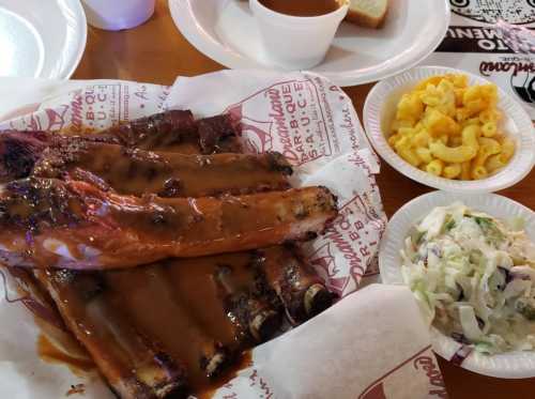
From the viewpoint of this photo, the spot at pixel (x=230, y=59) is sixty centimetres away.
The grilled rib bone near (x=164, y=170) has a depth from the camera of fifty centimetres.
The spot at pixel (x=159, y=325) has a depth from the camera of forty-six centimetres.
